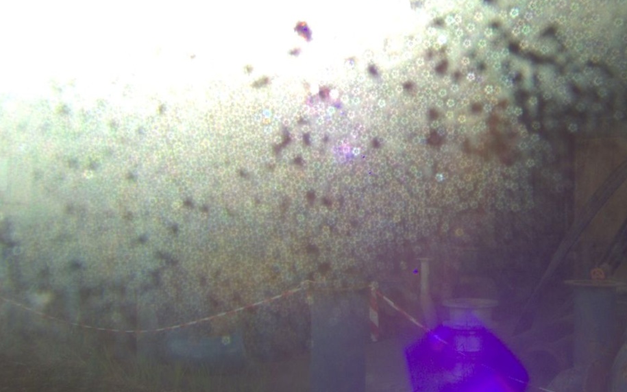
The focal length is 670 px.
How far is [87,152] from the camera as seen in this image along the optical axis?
1191cm

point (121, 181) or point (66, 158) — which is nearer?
point (66, 158)

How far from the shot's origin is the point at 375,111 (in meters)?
17.0

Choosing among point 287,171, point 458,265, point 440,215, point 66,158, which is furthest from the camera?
point 440,215

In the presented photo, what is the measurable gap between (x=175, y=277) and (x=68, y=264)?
3.32 metres

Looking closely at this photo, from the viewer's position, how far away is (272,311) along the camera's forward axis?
6.83m

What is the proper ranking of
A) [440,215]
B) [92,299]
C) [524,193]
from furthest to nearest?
[440,215] > [524,193] > [92,299]

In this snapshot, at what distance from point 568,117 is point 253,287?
525 inches

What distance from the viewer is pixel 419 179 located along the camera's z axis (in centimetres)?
2089

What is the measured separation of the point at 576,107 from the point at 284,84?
24.9 ft

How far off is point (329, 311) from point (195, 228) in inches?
70.4

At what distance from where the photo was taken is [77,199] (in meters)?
11.8

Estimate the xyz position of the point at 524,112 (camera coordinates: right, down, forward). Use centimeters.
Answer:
(575, -220, 1784)

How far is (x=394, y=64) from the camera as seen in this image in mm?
14829

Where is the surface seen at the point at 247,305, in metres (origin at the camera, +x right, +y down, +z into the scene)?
(-0.67, 1.10, 7.12)

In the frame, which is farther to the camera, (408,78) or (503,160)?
(503,160)

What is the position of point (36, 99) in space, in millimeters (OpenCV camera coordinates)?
(-8536, -2903, 21933)

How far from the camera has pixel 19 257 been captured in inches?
338

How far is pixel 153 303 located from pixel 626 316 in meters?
4.23

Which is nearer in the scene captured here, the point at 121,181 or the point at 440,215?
the point at 121,181

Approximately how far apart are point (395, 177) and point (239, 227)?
10.9 m

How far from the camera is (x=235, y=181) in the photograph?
14499 millimetres

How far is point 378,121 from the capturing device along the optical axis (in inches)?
813
